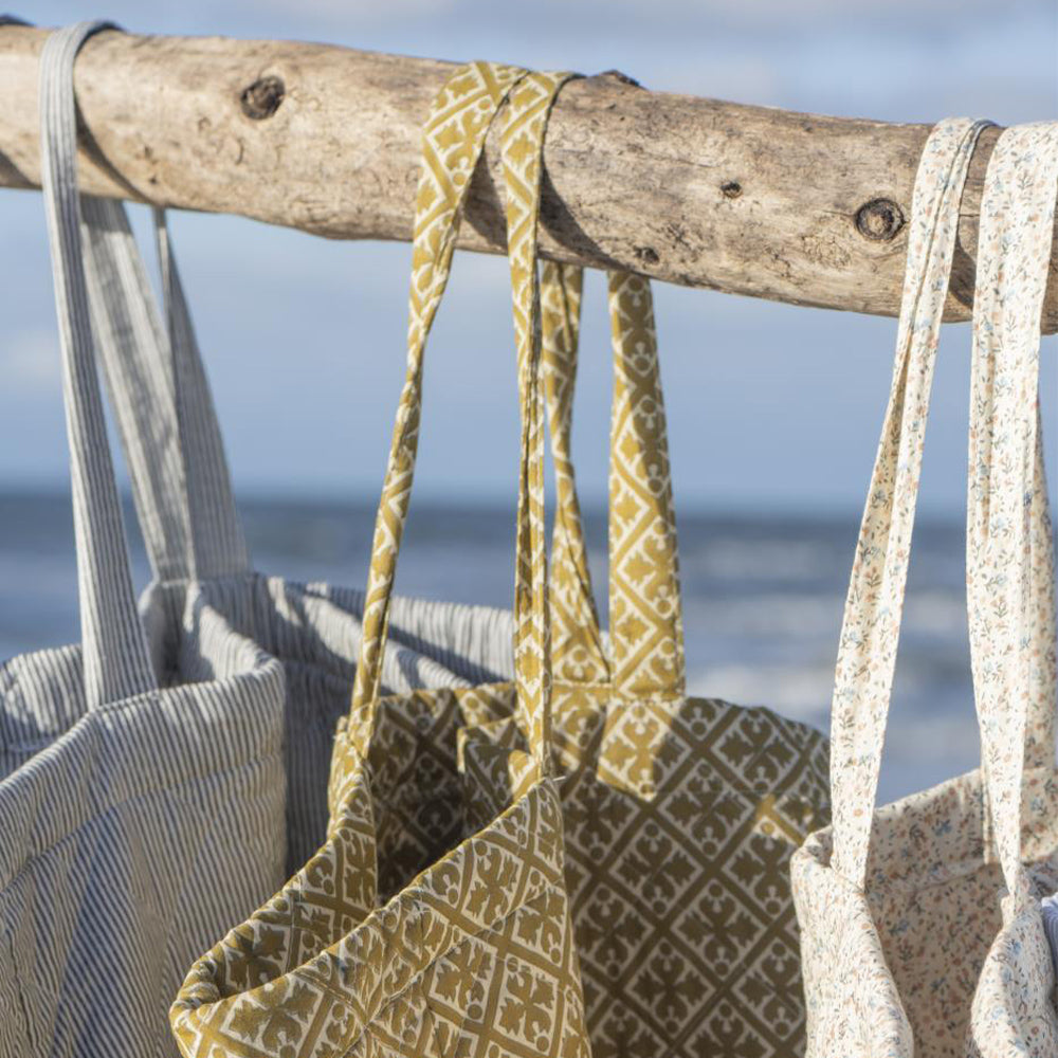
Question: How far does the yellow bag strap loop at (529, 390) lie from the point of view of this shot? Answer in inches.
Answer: 31.8 in

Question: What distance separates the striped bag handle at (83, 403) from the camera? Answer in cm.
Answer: 88.4 cm

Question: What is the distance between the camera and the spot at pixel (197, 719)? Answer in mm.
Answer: 896 mm

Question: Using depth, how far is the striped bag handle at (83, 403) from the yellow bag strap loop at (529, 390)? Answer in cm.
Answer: 20.4 cm

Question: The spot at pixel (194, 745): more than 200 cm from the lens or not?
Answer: No

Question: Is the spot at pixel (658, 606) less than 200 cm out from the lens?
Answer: Yes

